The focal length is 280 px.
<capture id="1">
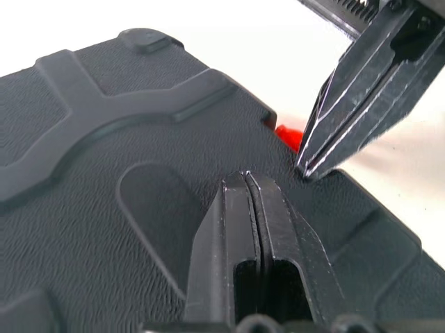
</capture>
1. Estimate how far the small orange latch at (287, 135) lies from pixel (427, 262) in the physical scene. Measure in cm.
7.0 centimetres.
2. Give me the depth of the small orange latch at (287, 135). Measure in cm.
12.5 centimetres.
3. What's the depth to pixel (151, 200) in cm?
9.5 centimetres.
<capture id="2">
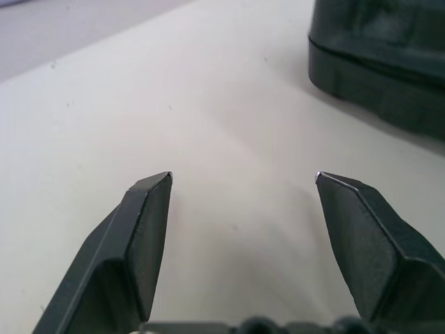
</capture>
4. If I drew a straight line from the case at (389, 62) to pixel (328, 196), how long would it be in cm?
8.7 centimetres.
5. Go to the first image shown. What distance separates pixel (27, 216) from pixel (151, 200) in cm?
4.0 centimetres.
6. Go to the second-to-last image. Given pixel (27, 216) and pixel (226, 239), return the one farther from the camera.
Pixel (27, 216).
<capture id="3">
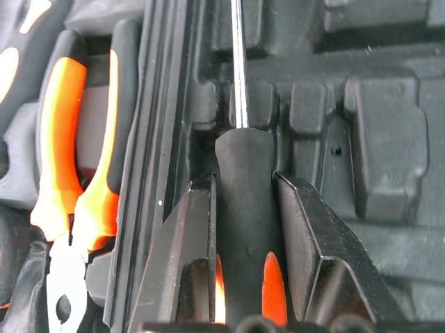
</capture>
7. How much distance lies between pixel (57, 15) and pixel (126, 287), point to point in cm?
14.0 centimetres.
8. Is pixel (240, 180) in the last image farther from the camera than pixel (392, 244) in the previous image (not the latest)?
Yes.
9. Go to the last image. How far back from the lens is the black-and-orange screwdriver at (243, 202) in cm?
8.0 centimetres.
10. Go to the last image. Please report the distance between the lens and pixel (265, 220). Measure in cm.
7.9 centimetres.
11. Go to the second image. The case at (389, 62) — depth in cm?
13.3 centimetres.
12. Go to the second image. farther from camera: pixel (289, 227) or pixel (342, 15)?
Pixel (342, 15).
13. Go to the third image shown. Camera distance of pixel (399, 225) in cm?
9.1 centimetres.
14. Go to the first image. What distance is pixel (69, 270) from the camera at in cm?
8.2 centimetres.
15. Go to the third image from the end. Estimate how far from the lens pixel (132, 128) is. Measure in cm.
11.5 centimetres.
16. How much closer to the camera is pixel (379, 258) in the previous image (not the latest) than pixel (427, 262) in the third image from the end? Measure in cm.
3.0 centimetres.
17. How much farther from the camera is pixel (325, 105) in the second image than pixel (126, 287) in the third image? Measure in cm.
5.8 centimetres.
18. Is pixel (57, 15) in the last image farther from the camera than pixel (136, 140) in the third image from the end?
Yes.
